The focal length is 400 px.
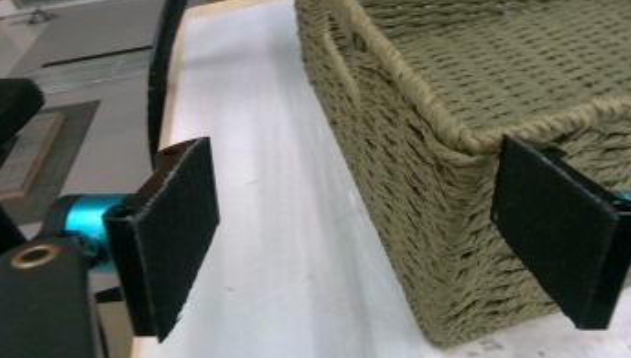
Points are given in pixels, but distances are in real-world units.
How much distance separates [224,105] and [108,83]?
5.541ft

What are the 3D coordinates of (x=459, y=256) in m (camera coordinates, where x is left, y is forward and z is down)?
(-0.049, 0.133, 0.026)

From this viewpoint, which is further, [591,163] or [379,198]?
[379,198]

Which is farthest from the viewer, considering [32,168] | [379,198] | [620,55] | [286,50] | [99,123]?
[99,123]

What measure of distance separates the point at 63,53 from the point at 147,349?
7.542 feet

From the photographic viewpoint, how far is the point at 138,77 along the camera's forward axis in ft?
5.770

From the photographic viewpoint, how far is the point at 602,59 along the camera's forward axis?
0.980ft

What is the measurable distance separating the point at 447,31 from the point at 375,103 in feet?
0.704

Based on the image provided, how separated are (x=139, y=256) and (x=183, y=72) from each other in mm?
335

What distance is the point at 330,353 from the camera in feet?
0.598

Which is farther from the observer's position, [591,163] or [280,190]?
[280,190]

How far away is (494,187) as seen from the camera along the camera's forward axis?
10.3cm

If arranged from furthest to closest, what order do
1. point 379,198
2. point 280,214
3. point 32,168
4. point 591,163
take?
point 32,168 > point 280,214 > point 379,198 > point 591,163

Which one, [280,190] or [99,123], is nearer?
[280,190]

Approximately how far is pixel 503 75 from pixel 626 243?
0.843 ft

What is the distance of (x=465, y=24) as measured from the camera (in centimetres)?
34.3

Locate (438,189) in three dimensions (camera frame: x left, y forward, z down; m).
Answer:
(-0.037, 0.119, 0.003)

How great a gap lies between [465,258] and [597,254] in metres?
0.065

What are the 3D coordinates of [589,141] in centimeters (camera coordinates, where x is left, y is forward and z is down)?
(-7.7, 11.0, -1.1)

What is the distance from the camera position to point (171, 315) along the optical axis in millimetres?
82

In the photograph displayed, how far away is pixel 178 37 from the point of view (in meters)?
0.422

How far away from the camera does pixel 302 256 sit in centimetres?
22.0

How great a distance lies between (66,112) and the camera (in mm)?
1632
